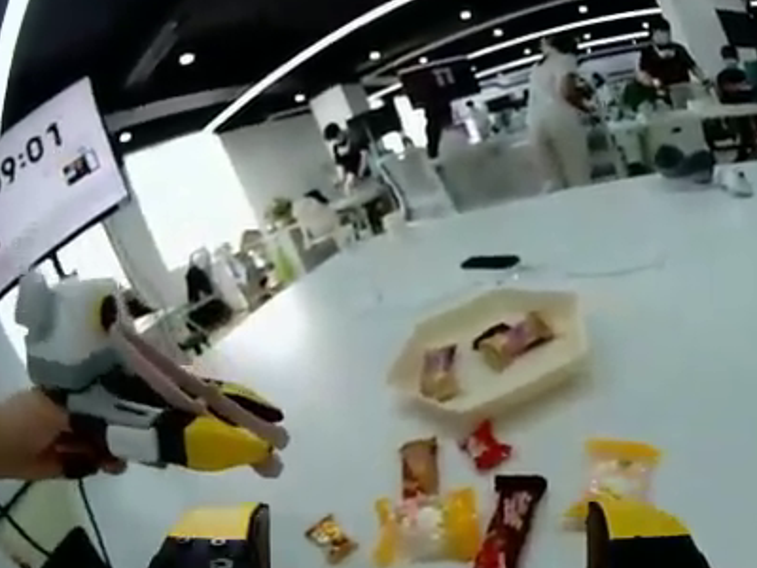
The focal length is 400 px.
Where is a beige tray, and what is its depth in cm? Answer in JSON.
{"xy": [500, 398], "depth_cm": 31.4}
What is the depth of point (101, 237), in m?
3.465
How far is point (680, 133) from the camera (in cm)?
205.7
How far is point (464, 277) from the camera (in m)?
0.669
